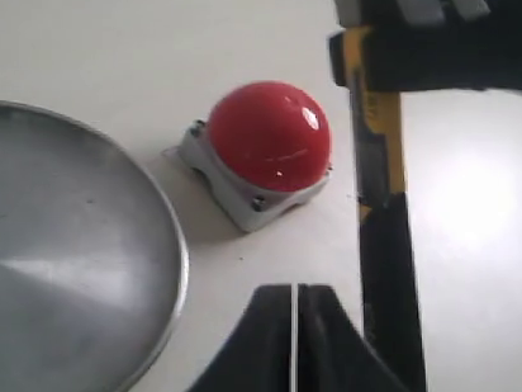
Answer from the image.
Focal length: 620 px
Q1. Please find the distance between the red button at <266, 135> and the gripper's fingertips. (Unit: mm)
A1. Roughly 290 mm

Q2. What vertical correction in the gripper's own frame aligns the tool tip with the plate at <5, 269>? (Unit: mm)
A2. Down by 98 mm

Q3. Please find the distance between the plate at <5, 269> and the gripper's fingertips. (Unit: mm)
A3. Roughly 266 mm

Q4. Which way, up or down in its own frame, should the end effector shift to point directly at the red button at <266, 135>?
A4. Down

